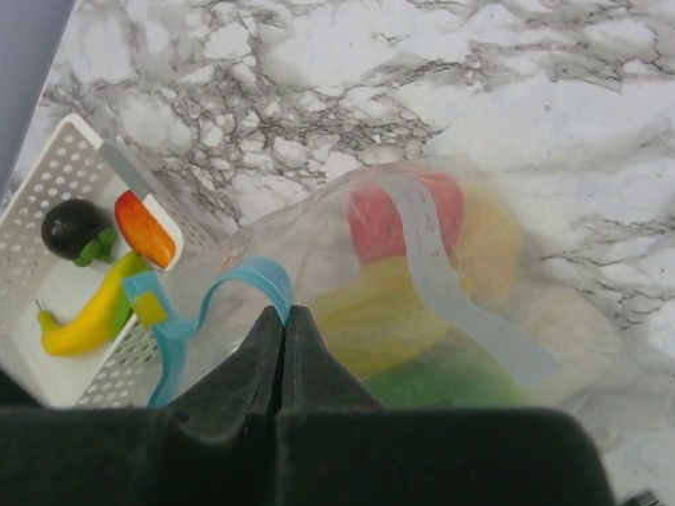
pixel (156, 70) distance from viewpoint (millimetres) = 555
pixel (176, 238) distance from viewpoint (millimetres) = 401
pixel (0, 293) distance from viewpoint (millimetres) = 550
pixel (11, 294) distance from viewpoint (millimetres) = 561
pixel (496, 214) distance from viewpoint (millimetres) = 382
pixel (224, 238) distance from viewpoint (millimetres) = 485
